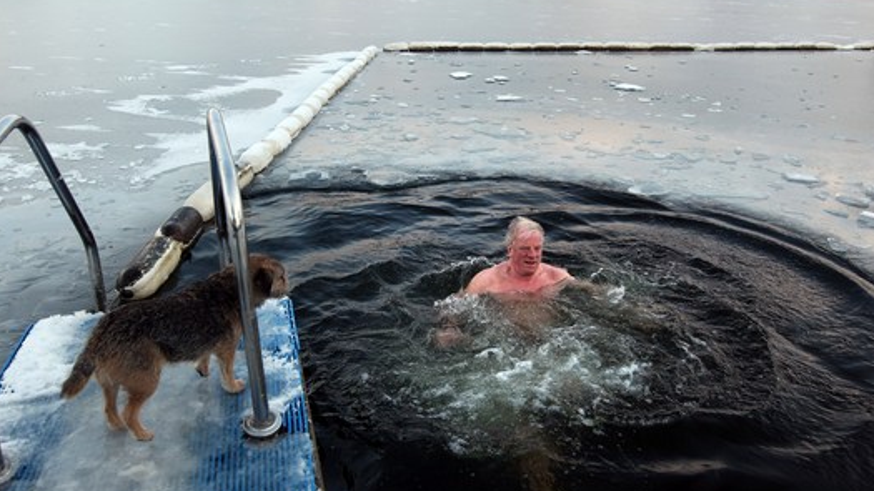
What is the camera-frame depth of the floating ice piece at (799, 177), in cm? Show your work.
Edge pixels: (782, 176), (820, 180)
Actual span across the line of sight: about 35.5 cm
Apparent span = sqrt((820 - 782)^2 + (180 - 176)^2) = 38 px
Focal length: about 660 px
Depth = focal length * actual span / apparent span = 660 * 35.5 / 38 = 616.6 cm
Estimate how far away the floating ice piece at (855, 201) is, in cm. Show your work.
Edge pixels: (835, 196), (870, 205)
Actual span across the line of sight: about 31.0 cm
Apparent span = sqrt((870 - 835)^2 + (205 - 196)^2) = 36 px
Depth = focal length * actual span / apparent span = 660 * 31.0 / 36 = 568.3 cm
